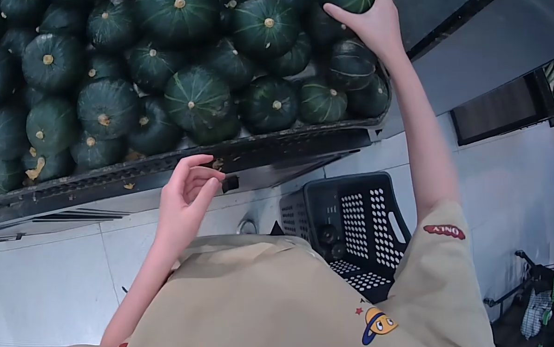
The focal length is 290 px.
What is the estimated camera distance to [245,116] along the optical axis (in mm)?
455

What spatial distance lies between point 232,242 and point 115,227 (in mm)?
1080

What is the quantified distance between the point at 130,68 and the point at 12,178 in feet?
0.92

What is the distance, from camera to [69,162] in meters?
0.39

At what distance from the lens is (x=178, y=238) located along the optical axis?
1.016ft

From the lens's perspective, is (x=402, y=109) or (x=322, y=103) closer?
(x=402, y=109)

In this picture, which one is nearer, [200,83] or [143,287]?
[143,287]

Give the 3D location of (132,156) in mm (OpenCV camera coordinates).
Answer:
(-243, -30, 439)

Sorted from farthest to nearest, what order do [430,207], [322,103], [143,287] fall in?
[322,103] → [430,207] → [143,287]

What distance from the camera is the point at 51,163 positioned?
35.6 cm

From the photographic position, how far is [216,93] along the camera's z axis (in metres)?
0.36

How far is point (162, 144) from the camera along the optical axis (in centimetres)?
41.2

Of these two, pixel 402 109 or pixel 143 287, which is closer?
pixel 143 287

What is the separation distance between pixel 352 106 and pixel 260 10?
0.25 metres

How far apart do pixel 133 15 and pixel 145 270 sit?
343 mm

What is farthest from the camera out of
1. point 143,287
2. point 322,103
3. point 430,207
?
point 322,103

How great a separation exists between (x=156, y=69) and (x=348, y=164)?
1.43 metres

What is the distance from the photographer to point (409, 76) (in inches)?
12.78

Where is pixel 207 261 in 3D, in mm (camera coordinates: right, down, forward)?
(-93, 121, 373)

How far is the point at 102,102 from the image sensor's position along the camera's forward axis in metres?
0.31

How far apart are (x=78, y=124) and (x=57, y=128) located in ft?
0.16

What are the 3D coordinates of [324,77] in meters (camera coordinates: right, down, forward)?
(0.088, -0.166, 0.479)

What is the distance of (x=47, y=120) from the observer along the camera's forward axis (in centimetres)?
28.4
